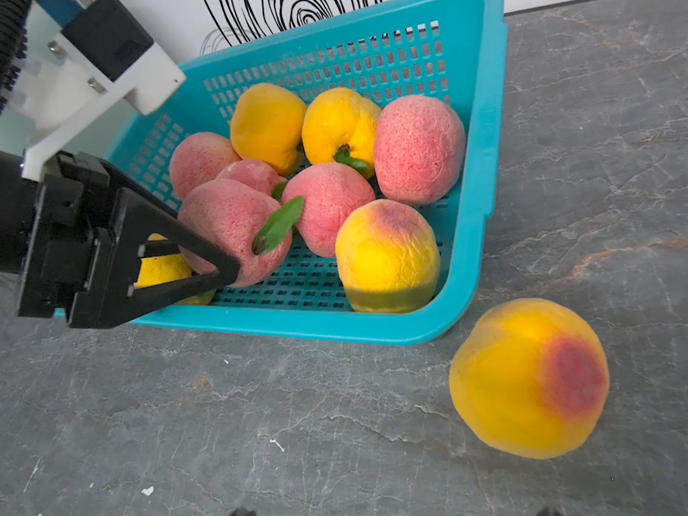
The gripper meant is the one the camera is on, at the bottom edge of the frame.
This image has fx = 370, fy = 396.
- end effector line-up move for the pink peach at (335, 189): Left: 4.9 cm / up: 2.0 cm.
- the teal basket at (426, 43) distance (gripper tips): 32.1 cm.
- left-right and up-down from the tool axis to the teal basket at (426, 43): Right: 2.3 cm / up: 11.7 cm.
